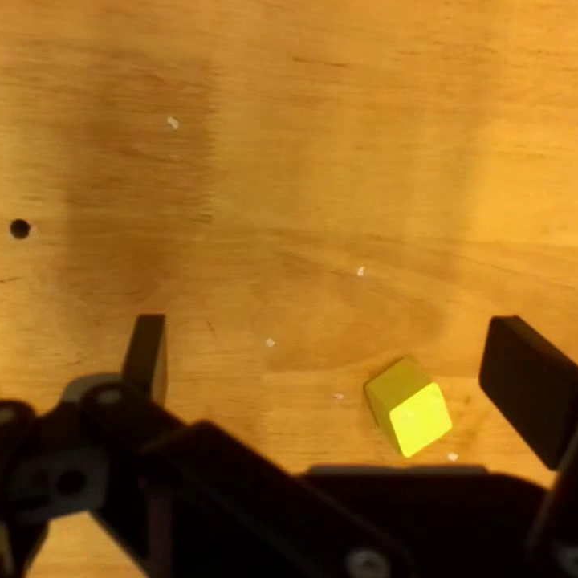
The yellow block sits 303 millimeters from the camera.
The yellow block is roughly 36 millimeters across.
